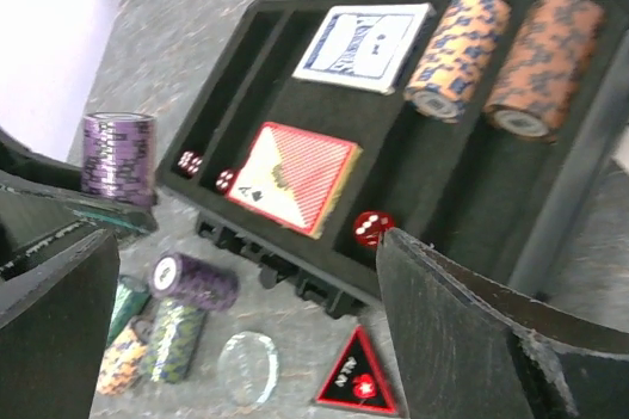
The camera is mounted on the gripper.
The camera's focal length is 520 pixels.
The gap between the jaw tips and the red triangle @ <356, 370> is about 23.1 cm.
